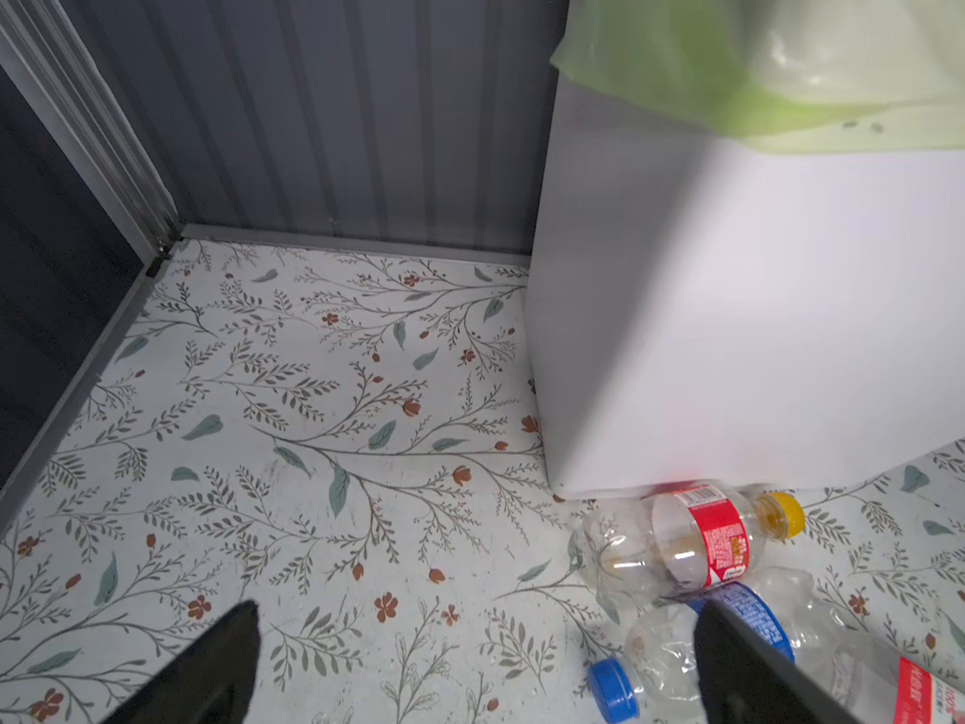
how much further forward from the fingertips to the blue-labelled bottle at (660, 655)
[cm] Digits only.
10.1
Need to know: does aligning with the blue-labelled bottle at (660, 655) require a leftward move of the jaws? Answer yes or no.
no
